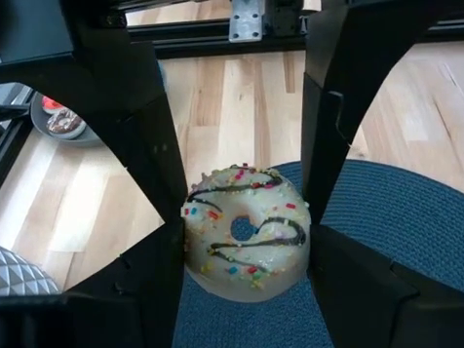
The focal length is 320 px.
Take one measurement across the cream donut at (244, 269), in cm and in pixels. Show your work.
True size ≈ 4.6 cm
Opposite edges: (246, 165), (246, 301)
Size in the image = 301 − 165 = 136 px
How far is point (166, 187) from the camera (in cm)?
10.9
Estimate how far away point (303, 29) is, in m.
0.474
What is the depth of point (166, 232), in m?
0.090
